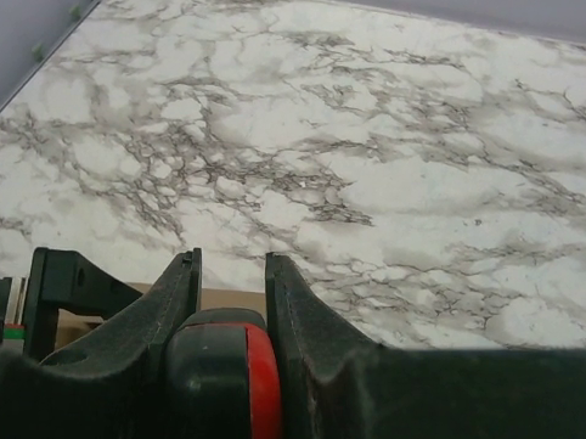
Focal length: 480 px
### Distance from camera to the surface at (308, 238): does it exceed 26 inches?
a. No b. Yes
a. No

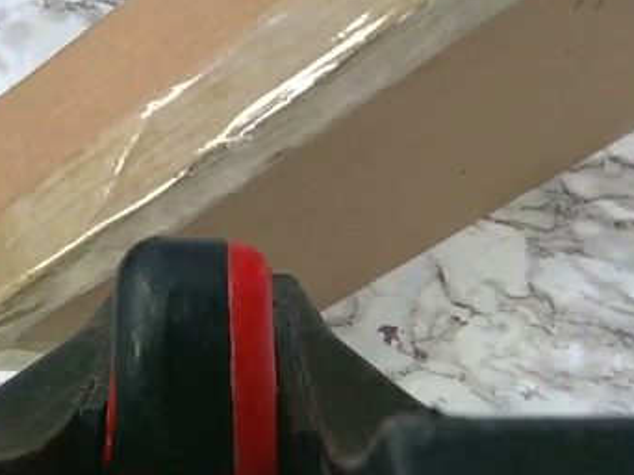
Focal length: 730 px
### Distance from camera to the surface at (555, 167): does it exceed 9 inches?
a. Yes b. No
a. Yes

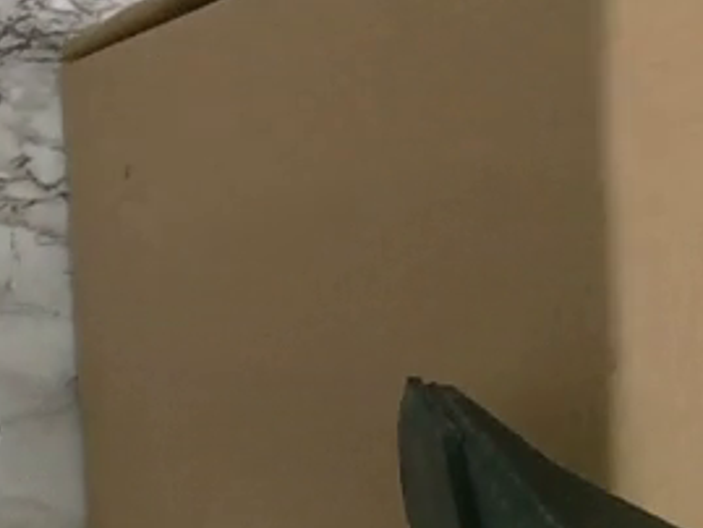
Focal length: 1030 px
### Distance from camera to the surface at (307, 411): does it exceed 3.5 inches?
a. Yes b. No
a. Yes

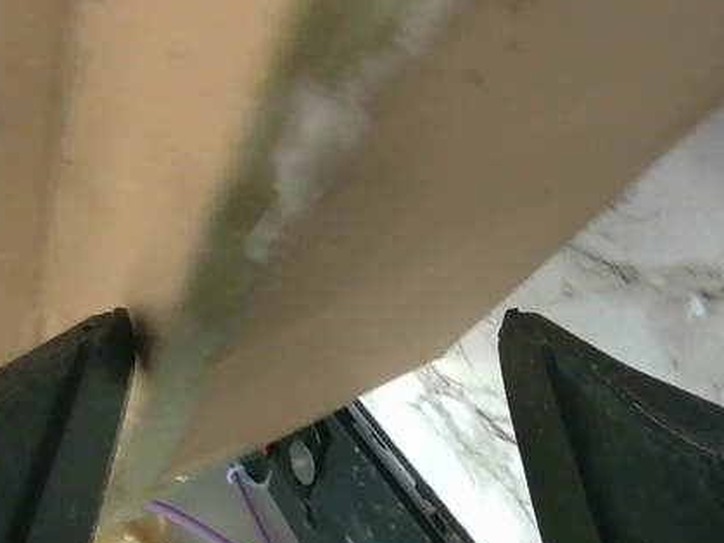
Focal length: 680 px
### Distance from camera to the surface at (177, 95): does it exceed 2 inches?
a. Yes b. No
a. Yes

